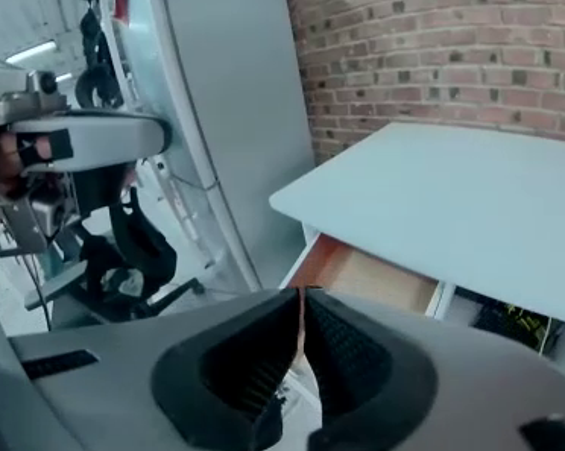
[INFO] front-most of pixel (421, 243), the drawer near (372, 280): pixel (421, 243)
[INFO] pixel (120, 11) camera distance: 48.7 centimeters
[INFO] measured depth of pixel (219, 17): 51.8 centimeters
[INFO] pixel (433, 193) observed depth: 36.4 centimeters
[INFO] distance from camera to pixel (125, 15): 49.9 centimeters
[INFO] pixel (125, 15) / the drawer near (372, 280) distance: 112.2 centimeters
[INFO] distance from camera to pixel (381, 278): 51.3 centimeters
